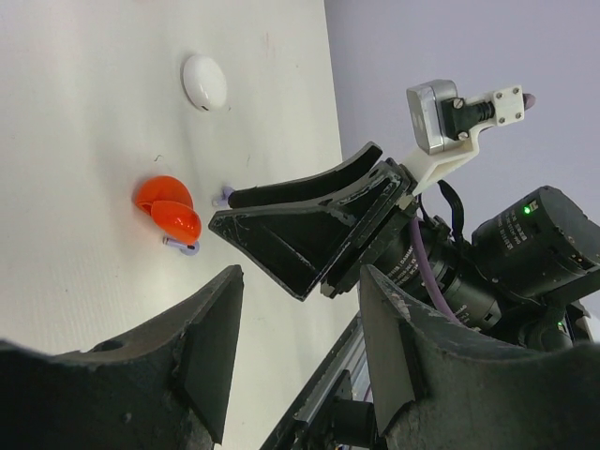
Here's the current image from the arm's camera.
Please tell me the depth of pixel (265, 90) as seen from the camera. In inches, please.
18.0 in

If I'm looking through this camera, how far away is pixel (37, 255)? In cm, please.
19.8 cm

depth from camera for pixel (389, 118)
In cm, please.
75.7 cm

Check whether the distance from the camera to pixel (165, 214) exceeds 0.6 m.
no

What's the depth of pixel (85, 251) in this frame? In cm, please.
22.4 cm

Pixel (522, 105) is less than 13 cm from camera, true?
no

